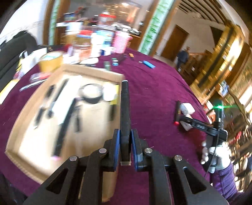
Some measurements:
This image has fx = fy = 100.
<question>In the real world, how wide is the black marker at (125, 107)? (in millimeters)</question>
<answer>12</answer>
